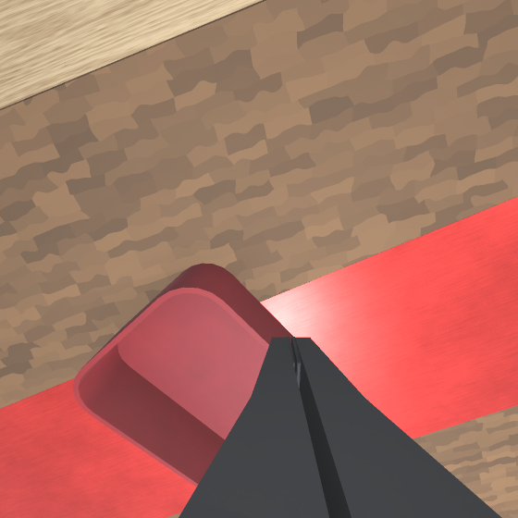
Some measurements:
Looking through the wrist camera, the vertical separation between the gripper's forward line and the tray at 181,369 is 7.8 centimeters down.
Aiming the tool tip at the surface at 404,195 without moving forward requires 8.9 centimeters right and 6.9 centimeters up.
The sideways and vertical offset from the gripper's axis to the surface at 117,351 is 13.5 centimeters left and 5.8 centimeters down.
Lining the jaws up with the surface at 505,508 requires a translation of 27.2 centimeters right and 28.2 centimeters down.
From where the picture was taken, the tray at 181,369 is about 19.6 centimeters away.
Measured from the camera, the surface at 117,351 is 18.9 centimeters away.
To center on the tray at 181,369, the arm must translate left.
